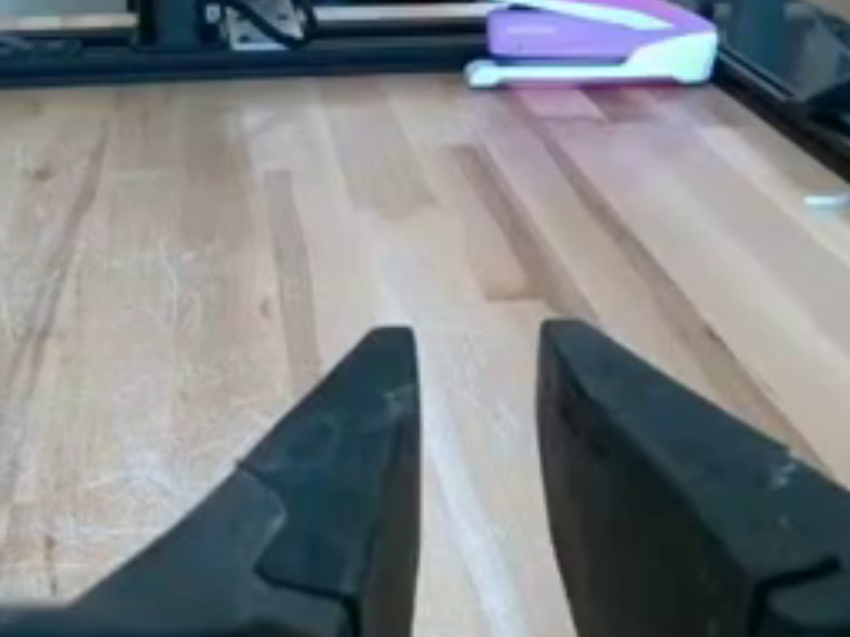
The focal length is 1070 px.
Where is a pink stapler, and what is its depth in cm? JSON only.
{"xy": [585, 31], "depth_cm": 74.6}
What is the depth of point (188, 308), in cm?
46.7
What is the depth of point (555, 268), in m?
0.501
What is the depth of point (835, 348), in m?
0.437
